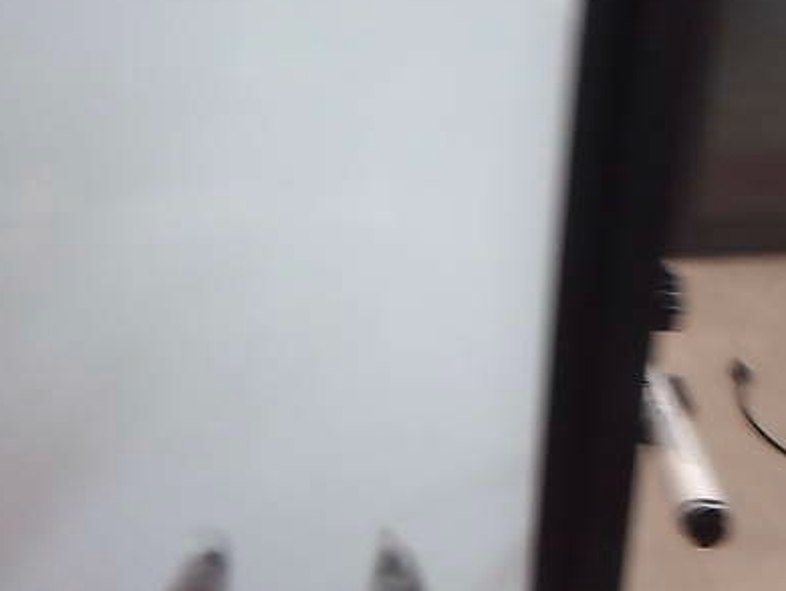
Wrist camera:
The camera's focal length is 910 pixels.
Input: Give a pixel on a pen, and its distance along the optical axis in centimeters. Write "N/A" for anything that's not in the picture.
Output: column 682, row 464, 32.2 cm
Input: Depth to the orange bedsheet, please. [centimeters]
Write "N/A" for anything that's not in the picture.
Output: N/A
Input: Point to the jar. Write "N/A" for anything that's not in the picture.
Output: N/A
